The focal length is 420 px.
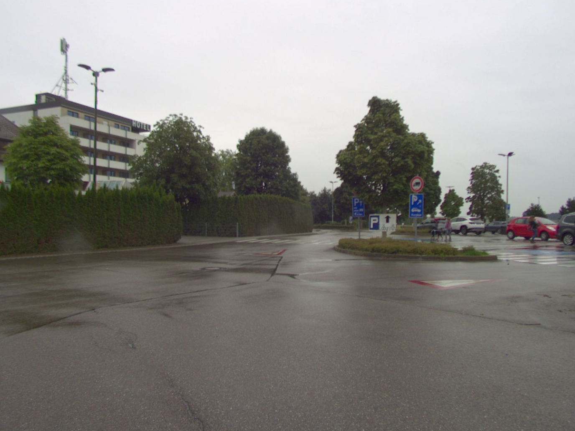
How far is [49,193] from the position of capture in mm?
18243

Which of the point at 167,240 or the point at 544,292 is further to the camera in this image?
the point at 167,240

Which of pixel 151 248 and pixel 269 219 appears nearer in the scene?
pixel 151 248

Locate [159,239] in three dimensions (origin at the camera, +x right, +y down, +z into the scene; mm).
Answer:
(-7013, 1280, 22610)

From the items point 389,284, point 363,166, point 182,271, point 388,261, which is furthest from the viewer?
point 363,166

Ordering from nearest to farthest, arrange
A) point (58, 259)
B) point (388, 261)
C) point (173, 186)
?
point (388, 261), point (58, 259), point (173, 186)

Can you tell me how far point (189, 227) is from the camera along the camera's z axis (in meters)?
30.1

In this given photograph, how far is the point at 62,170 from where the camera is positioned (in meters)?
20.2

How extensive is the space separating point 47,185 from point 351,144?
14.9 meters

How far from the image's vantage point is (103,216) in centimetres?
2006

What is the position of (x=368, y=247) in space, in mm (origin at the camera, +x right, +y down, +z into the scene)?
(3193, 1244, 16668)

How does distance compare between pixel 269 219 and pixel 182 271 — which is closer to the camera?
pixel 182 271

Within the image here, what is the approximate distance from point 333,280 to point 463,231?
33.0m

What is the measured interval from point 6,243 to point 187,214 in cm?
1420

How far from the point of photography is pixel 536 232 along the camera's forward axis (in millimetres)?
27545

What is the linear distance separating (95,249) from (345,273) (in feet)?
45.0

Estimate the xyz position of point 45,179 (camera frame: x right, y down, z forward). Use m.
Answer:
(-12.53, -1.80, 20.97)

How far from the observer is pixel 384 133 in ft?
55.9

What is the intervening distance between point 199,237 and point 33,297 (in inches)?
516

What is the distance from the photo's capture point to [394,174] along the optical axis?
63.3ft

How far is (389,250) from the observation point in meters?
15.9

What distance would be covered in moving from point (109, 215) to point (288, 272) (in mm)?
12249

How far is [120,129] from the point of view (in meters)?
75.6
